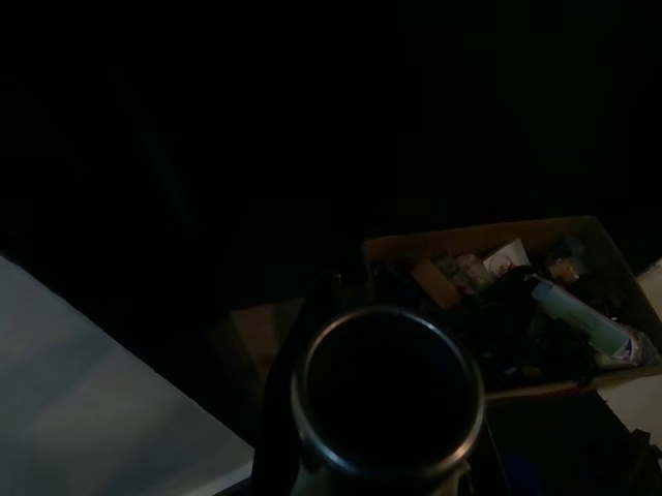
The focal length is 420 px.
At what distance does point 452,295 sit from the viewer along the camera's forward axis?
0.67 m

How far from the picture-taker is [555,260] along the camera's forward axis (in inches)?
27.89

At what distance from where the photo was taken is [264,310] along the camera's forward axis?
757 mm

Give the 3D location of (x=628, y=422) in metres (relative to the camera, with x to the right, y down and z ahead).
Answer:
(0.481, 0.285, 0.666)

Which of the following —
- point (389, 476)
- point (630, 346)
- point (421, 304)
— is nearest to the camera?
point (389, 476)

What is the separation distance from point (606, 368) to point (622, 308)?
95 millimetres

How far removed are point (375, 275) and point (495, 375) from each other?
23.4 centimetres

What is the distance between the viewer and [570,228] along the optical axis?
72.1cm

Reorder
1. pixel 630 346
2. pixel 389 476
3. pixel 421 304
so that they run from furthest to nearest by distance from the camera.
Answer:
1. pixel 421 304
2. pixel 630 346
3. pixel 389 476

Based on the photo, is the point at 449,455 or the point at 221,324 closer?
the point at 449,455

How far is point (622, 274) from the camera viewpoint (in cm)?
65.4

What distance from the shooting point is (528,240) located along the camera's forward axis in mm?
727

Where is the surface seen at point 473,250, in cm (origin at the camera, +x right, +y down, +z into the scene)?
(24.6, 0.6, 72.6)

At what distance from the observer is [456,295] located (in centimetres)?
67.4

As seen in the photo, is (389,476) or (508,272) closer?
(389,476)

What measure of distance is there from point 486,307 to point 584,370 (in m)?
0.15

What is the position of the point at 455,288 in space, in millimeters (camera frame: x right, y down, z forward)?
(203, 68, 683)

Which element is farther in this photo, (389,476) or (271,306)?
(271,306)

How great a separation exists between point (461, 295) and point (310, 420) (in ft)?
2.04

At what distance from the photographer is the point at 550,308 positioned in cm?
59.2

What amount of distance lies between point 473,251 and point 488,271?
46 mm

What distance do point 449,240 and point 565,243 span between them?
221 mm

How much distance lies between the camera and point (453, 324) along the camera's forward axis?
628 millimetres
